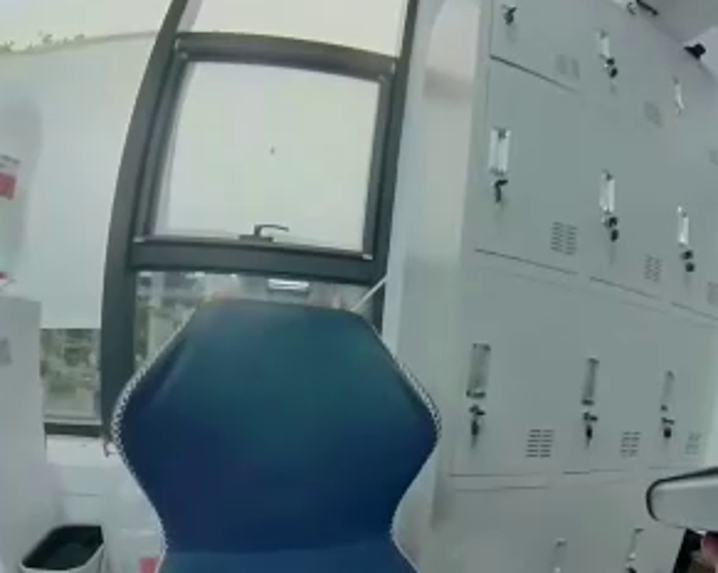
the point at column 129, row 374/the point at column 104, row 532 closer to camera: the point at column 104, row 532
the point at column 440, row 534 vs the point at column 243, row 198 farther: the point at column 243, row 198
viewer distance to the point at column 541, row 82: 82.3 cm
the point at column 499, row 184 distance from viewpoint: 76.3 cm
the point at column 173, row 171 camera distance: 144.7 cm
